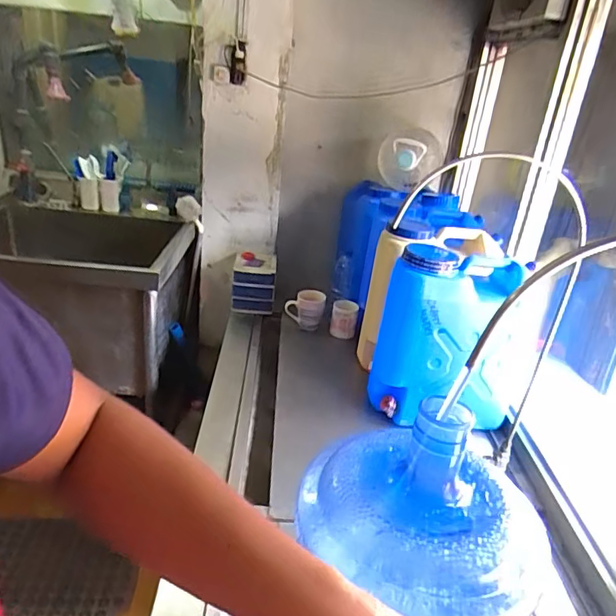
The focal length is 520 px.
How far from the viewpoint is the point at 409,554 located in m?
0.472

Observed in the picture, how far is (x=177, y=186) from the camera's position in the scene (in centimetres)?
184.9

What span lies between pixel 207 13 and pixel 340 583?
1568 mm

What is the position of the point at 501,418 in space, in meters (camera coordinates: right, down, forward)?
(0.447, 0.256, 1.204)

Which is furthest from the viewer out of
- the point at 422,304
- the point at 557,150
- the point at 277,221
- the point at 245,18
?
the point at 277,221

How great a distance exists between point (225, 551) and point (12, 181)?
1.787 m

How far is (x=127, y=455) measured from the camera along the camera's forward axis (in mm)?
363

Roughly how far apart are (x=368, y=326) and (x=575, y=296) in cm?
49.0

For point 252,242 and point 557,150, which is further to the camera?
point 252,242

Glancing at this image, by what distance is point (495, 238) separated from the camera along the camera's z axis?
1321 millimetres

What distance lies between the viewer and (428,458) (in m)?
0.507

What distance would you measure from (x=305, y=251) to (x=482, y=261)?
0.660 metres

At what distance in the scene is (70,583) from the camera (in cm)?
142.6

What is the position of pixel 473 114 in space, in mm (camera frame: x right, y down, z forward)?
(555, -646, 1740)

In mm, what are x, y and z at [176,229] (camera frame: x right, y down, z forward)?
(-430, -258, 1703)

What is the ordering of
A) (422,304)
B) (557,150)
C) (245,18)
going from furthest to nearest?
(245,18), (557,150), (422,304)

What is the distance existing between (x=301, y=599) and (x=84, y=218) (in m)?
1.712

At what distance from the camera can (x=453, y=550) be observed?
1.539 ft

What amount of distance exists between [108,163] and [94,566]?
1.230 m

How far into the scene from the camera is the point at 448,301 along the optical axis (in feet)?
3.514

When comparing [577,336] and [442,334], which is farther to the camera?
[577,336]

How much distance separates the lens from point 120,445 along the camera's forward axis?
0.366 m

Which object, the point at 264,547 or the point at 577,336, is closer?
the point at 264,547
